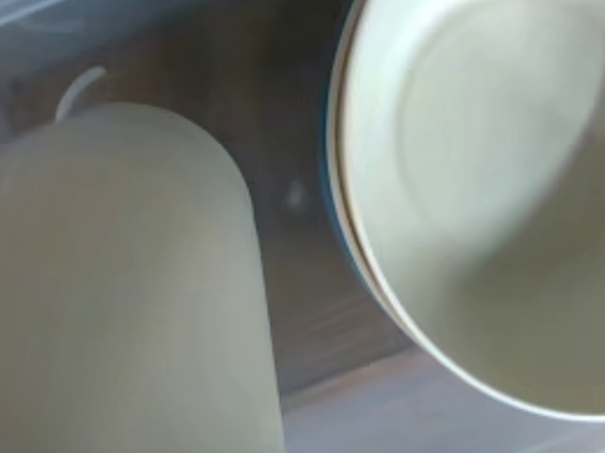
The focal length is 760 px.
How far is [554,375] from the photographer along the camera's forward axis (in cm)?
23.0

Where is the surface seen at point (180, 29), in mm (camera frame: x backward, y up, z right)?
(-280, 72, -45)

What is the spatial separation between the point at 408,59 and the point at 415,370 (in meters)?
0.132

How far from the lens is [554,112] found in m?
0.271

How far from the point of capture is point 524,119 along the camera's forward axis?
0.270 meters

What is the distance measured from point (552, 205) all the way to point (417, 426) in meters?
0.112

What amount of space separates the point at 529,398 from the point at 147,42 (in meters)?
0.180

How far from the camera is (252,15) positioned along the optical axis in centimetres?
28.3

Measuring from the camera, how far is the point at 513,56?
0.266 metres

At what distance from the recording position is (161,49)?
0.281 metres

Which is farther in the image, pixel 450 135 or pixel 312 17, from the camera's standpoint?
pixel 312 17

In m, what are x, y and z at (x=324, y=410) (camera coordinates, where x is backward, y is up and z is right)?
(-0.315, -0.077, 0.009)

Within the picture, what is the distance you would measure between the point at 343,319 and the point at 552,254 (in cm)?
8.6

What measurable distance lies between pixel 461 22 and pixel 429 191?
59 millimetres

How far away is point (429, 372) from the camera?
1.043 ft

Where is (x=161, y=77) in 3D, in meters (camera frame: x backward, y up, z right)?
(-0.283, 0.055, -0.052)

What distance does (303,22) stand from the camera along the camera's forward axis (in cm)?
28.6

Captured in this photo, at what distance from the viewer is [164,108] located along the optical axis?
0.930 feet

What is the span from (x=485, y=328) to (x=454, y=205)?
0.047 m
